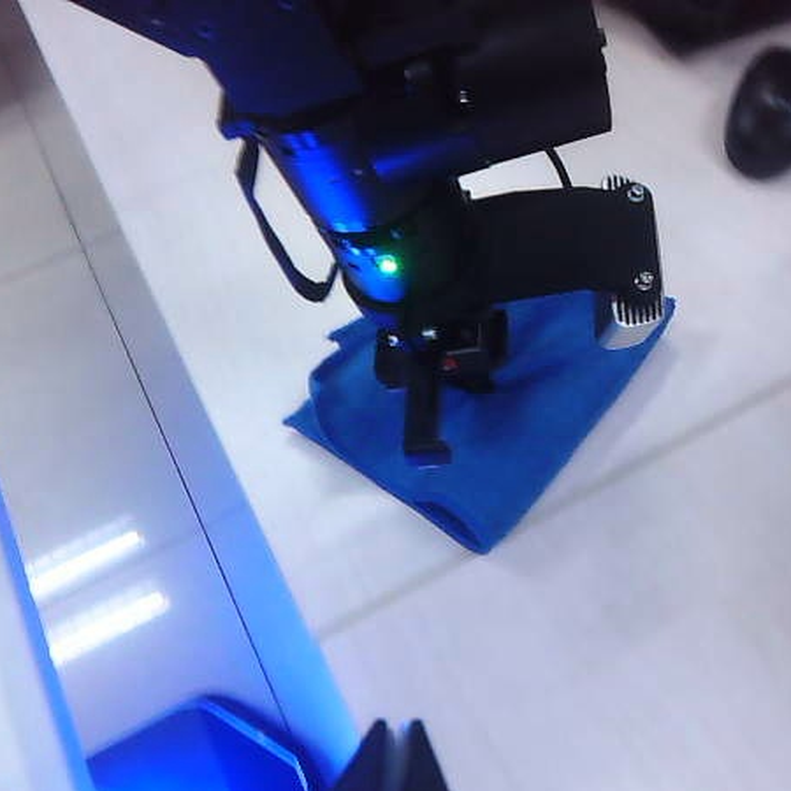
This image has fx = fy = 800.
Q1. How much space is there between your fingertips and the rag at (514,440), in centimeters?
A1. About 31.0 cm straight-line.

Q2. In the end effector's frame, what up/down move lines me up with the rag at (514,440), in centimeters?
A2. It's 13.8 cm down in the gripper's frame.

